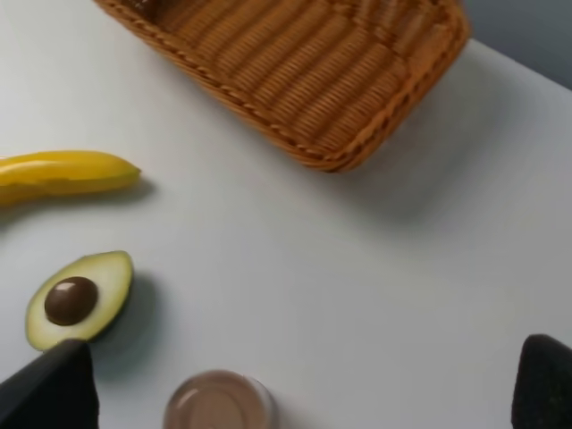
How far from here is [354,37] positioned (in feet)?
1.660

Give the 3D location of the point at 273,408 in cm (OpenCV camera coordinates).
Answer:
(-0.8, 13.4, 38.2)

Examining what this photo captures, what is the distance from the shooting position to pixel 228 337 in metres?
0.426

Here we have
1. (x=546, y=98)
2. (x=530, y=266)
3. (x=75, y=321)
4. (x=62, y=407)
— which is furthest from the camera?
(x=546, y=98)

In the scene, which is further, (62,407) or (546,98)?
(546,98)

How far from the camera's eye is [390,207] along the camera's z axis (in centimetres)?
46.0

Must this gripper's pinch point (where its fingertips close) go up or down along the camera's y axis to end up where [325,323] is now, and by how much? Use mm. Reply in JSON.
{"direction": "down", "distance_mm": 53}

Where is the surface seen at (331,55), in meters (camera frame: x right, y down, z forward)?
(0.043, -0.150, 0.499)

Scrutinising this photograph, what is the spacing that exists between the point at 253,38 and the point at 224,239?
0.195 meters

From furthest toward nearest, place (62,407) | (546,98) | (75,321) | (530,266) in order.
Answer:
(546,98) > (530,266) > (75,321) > (62,407)

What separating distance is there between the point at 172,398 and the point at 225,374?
3.5 centimetres

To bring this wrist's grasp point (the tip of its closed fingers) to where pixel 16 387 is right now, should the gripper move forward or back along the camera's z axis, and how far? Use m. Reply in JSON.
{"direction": "back", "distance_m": 0.026}

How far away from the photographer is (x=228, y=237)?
1.490 ft

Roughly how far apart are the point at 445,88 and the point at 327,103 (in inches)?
4.45

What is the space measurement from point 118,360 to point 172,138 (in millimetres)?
196

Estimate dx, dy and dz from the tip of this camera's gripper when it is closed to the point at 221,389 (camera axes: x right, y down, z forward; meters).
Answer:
(-0.042, 0.071, 0.201)

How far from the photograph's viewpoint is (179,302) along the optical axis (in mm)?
436

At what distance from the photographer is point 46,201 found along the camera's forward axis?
46.8 centimetres

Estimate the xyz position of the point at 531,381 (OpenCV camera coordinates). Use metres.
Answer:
(0.051, 0.034, 0.112)

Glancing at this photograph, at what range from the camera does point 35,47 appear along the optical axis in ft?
1.721

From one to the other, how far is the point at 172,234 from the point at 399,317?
0.650 ft

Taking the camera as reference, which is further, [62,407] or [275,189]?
[275,189]

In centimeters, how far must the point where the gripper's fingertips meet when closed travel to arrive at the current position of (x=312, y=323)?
31.3

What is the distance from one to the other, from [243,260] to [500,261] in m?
0.210

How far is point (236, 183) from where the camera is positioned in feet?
1.545

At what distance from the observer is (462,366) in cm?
41.3

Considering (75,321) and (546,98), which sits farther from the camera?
(546,98)
